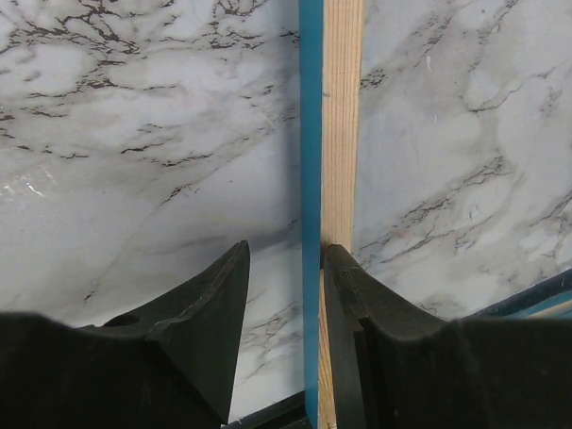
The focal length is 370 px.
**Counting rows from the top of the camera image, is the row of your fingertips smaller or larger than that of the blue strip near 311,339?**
Smaller

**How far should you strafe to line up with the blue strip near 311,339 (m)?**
Right by 0.010 m

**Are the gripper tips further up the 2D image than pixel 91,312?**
Yes

